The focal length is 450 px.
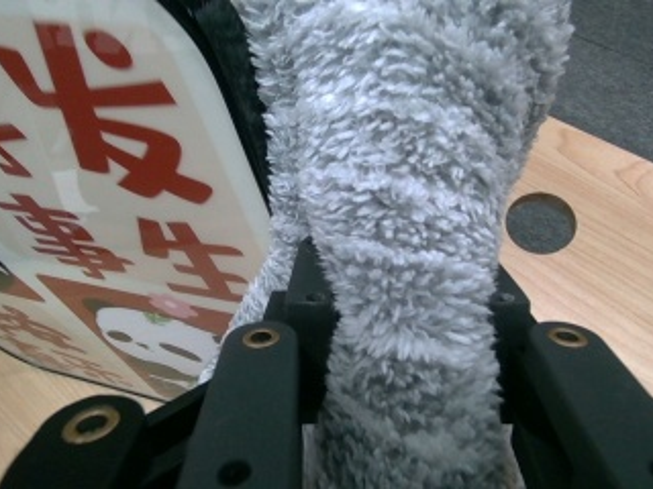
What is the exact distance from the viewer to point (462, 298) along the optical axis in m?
0.074

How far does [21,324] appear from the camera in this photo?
10.81 inches

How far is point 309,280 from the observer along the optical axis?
84 millimetres

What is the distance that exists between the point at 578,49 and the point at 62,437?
132.9 cm

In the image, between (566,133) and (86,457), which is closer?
(86,457)

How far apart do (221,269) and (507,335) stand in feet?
0.352

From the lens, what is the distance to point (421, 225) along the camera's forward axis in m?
0.074

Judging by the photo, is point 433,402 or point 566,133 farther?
point 566,133

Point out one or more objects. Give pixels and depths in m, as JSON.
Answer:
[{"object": "cloth", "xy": [411, 235], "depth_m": 0.074}]

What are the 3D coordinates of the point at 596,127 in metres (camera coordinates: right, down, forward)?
(0.634, -0.275, 0.998)

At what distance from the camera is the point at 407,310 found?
0.244 ft

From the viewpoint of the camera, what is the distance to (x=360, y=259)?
0.076m

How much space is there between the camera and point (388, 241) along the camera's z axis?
2.96 inches

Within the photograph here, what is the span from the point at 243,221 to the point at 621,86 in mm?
1218

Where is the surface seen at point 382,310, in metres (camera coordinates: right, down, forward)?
(0.010, 0.011, 0.075)

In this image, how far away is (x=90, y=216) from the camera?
15.2 centimetres

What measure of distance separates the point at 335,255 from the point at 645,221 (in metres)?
0.317

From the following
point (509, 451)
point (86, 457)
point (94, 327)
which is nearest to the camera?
point (86, 457)
